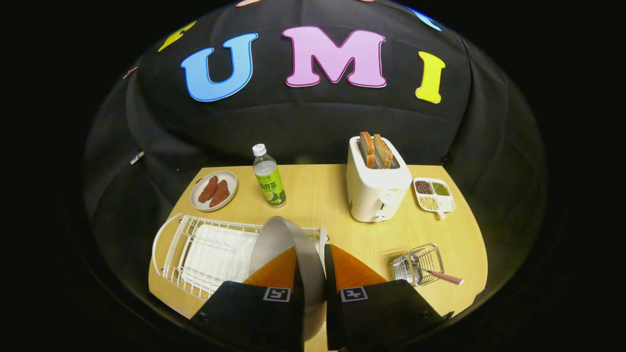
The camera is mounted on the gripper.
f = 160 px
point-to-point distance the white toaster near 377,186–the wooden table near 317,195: 219 millimetres
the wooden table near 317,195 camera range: 476 millimetres
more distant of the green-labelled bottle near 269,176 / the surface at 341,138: the surface at 341,138
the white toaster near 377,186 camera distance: 293 millimetres
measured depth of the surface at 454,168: 683 millimetres
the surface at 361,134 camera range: 367 millimetres
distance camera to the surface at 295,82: 413 millimetres
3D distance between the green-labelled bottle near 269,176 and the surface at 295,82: 355 millimetres
